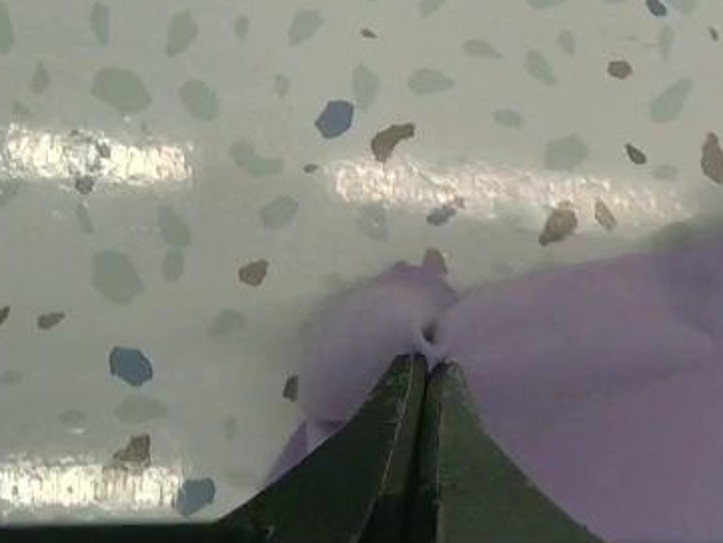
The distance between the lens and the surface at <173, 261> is 287 mm.
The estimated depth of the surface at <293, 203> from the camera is 291 mm.
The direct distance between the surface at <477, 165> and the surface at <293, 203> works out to 71 mm.
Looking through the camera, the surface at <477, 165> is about 297 mm away.
